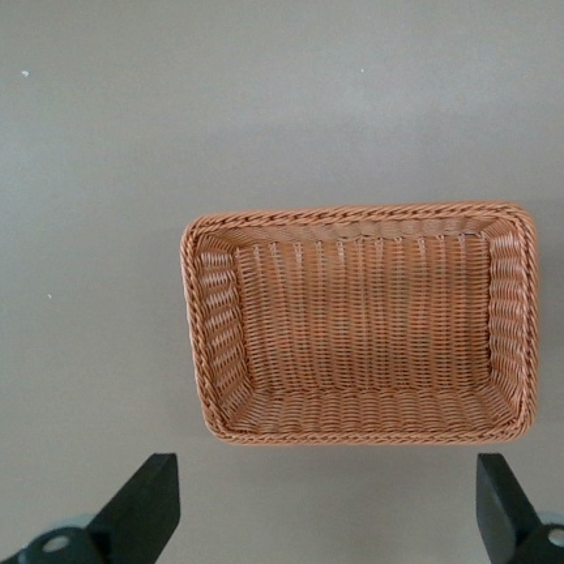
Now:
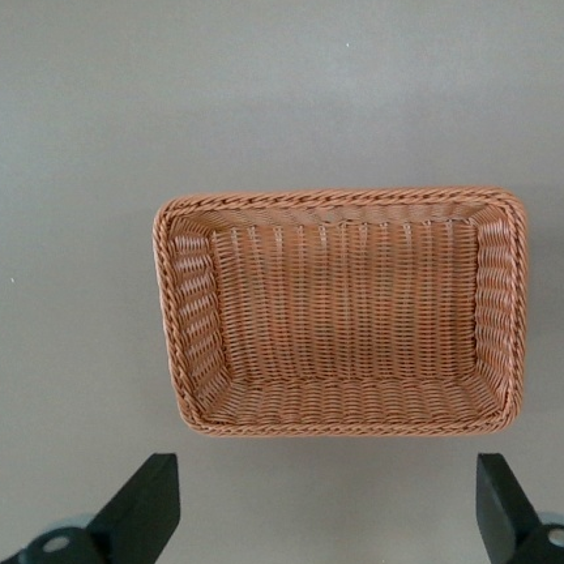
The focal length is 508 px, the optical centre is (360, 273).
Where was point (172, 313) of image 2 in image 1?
[199, 326]
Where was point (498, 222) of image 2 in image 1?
[508, 235]
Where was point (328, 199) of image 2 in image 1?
[345, 215]
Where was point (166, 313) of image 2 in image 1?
[192, 326]
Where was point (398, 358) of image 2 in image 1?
[415, 368]
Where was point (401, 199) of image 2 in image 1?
[414, 214]
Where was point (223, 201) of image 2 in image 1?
[246, 219]
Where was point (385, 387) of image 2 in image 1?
[402, 397]
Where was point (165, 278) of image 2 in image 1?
[191, 292]
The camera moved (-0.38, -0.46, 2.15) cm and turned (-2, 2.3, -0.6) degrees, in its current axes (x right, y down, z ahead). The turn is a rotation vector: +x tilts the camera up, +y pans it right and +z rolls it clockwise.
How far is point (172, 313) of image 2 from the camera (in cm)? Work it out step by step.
In image 1: (199, 326)
Lens distortion: small
Without the rotation = (199, 326) rotated by (2, -2.3, 0.6) degrees = (176, 307)
Disparity in y = 307 - 313 = -6 px, too small to triangulate
Estimated depth ≈ 48.4 cm
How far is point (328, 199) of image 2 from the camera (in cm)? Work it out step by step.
In image 1: (345, 215)
Lens distortion: small
Without the rotation = (345, 215) rotated by (2, -2.3, 0.6) degrees = (325, 197)
Disparity in x = 325 - 328 = -3 px, too small to triangulate
Estimated depth ≈ 45.5 cm
